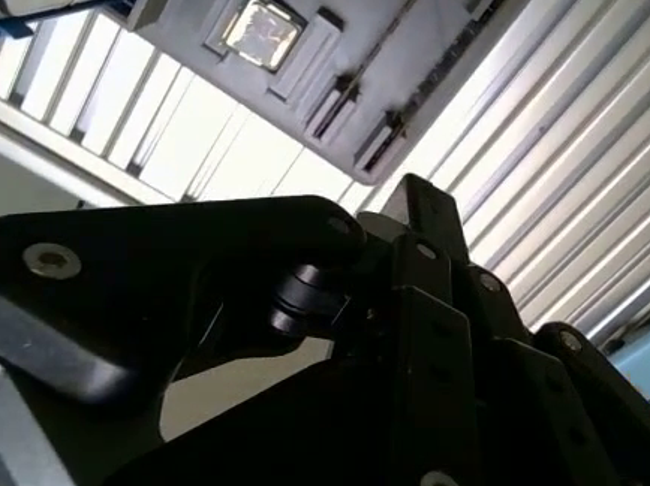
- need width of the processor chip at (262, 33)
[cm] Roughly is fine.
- about 3 cm
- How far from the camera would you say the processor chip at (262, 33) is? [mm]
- about 330 mm
